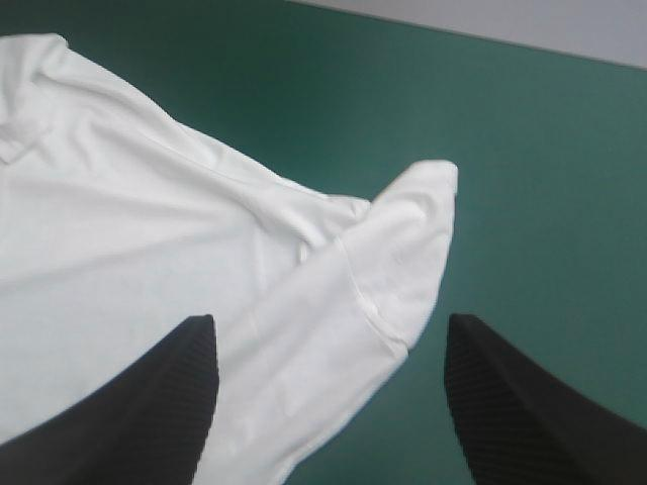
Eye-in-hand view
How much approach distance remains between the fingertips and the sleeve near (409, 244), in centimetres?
About 32.6cm.
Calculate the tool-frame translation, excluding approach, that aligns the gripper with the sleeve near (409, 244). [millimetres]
Right: 80mm / down: 114mm.
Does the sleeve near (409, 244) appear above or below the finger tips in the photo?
Above.
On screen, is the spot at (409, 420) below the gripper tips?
Yes.
